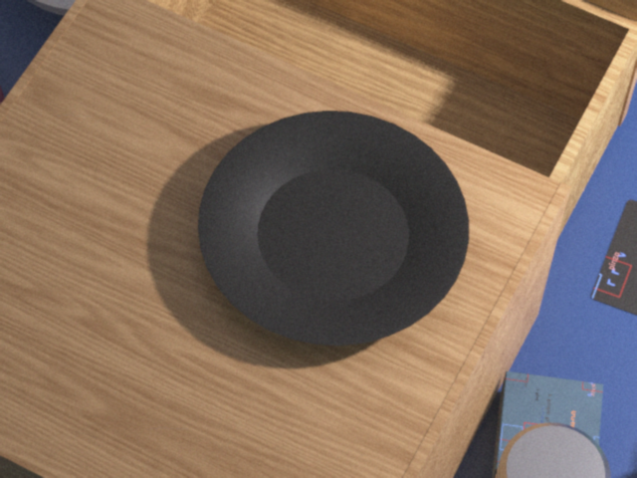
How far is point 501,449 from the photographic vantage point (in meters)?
1.298

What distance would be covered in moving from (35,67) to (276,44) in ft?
0.836

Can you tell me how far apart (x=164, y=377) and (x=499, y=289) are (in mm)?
204

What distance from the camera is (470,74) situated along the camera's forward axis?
4.817ft

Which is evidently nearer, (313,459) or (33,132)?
(313,459)

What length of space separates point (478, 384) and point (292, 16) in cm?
37.9

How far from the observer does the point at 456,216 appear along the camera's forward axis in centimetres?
120.9

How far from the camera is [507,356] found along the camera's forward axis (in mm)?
1312

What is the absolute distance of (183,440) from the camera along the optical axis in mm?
1148

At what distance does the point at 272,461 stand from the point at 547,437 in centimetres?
17.3

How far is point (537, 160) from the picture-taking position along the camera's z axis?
56.42 inches

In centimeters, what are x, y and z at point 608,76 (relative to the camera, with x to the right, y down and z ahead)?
(18.9, -10.6, 132.4)

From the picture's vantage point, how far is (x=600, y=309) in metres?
1.386

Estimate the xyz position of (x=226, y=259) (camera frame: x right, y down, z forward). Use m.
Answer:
(-0.054, 0.012, 1.192)

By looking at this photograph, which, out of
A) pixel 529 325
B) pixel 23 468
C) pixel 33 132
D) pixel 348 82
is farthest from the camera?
pixel 348 82

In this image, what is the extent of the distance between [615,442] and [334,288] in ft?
0.840

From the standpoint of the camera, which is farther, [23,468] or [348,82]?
[348,82]

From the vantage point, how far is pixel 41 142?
4.080 feet

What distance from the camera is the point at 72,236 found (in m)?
1.211

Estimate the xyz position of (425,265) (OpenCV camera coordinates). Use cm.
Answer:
(6.3, 1.5, 119.6)

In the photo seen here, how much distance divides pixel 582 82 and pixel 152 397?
0.427m

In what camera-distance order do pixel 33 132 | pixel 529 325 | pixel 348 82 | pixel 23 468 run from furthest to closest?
pixel 348 82, pixel 529 325, pixel 33 132, pixel 23 468
